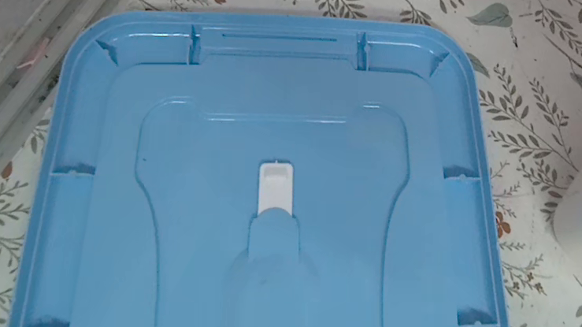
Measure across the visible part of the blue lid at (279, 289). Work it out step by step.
Actual size ≈ 24.8 cm
Endpoints: (16, 289), (498, 289)
Size in pixels = 498 - 16 = 482 px
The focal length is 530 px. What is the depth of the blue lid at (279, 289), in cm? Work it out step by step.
Depth = focal length × actual size / size in pixels = 530 × 24.8 / 482 = 27.3 cm
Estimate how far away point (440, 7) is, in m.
0.366
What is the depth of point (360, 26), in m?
0.337
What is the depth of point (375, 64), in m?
0.339
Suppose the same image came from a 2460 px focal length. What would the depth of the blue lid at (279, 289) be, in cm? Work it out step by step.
Depth = focal length × actual size / size in pixels = 2460 × 24.8 / 482 = 126.6 cm
